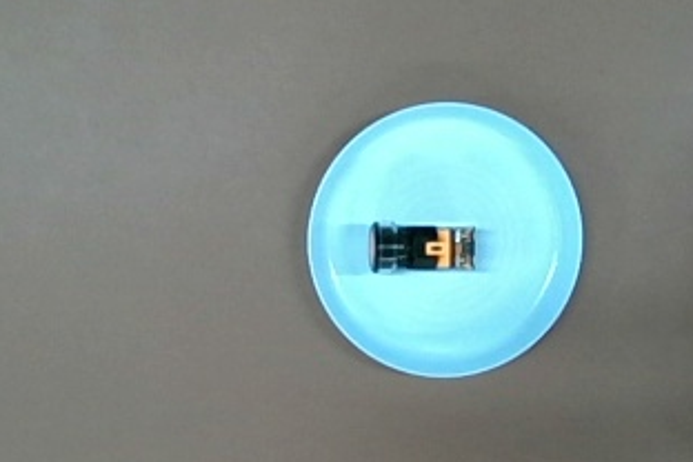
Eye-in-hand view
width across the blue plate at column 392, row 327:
19 centimetres
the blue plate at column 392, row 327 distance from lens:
60 centimetres
